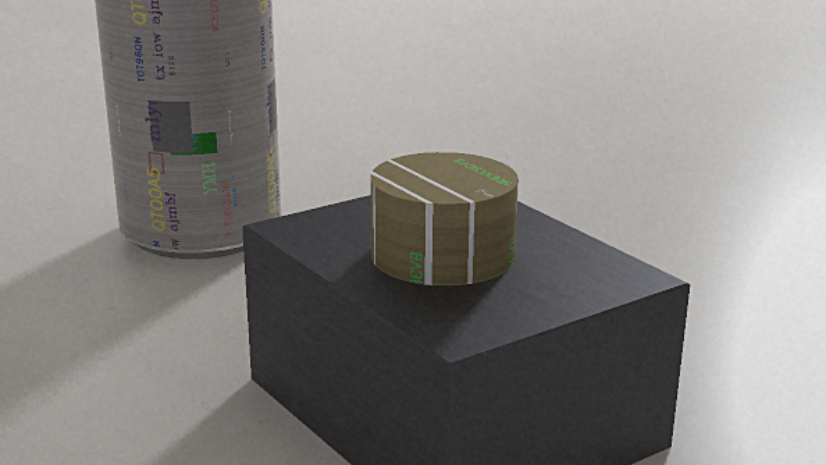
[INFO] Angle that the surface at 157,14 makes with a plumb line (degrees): 0°
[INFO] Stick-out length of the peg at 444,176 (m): 0.02 m
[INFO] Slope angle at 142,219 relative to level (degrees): 90°
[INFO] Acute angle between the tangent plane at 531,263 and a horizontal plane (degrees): 0°
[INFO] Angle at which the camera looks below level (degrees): 23°
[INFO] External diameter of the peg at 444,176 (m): 0.03 m
